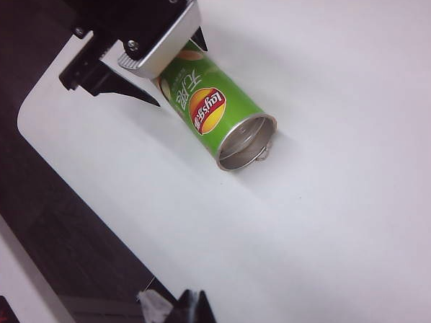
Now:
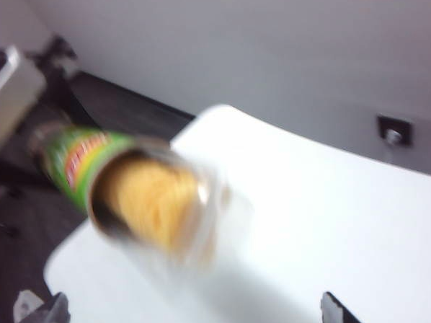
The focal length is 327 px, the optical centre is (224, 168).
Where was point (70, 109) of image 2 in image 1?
out of view
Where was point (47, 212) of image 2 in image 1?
[7, 83]
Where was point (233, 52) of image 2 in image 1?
out of view
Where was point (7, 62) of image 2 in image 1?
out of view
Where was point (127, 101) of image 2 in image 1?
out of view
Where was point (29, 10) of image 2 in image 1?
out of view
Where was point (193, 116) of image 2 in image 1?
out of view
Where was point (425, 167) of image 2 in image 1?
out of view
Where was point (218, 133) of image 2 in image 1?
out of view
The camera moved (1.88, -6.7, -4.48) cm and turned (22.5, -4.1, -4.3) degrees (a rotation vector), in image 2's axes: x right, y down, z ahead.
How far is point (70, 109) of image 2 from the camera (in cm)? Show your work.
Match in image 1: out of view, so can't triangulate
Depth by eye ≈ 29.8 cm
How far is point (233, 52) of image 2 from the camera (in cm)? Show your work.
Match in image 1: out of view, so can't triangulate
Depth by eye ≈ 116.4 cm
